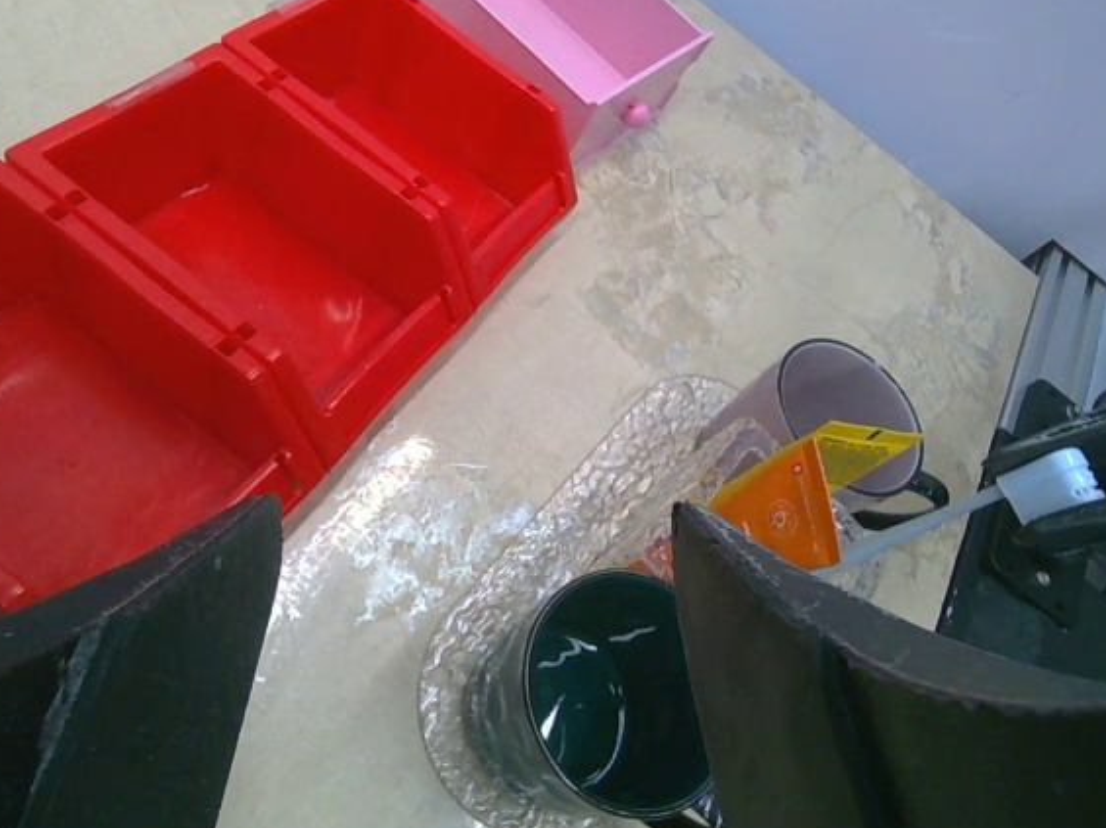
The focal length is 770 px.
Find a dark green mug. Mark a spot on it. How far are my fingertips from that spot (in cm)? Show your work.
Where the fingertips would meet: at (473, 520), depth: about 14.8 cm
Dark green mug: at (584, 719), depth: about 34.7 cm
Ahead = object depth - fingertip depth = 34.7 - 14.8 = 19.9 cm
Right of the fingertips: about 4.0 cm
Down from the fingertips: about 12.4 cm
Distance = sqrt(ahead^2 + right^2 + down^2) = sqrt(19.9^2 + 4.0^2 + 12.4^2) = 23.8 cm
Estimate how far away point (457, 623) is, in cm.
36.0
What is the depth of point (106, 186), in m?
0.36
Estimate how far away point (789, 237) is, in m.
0.58
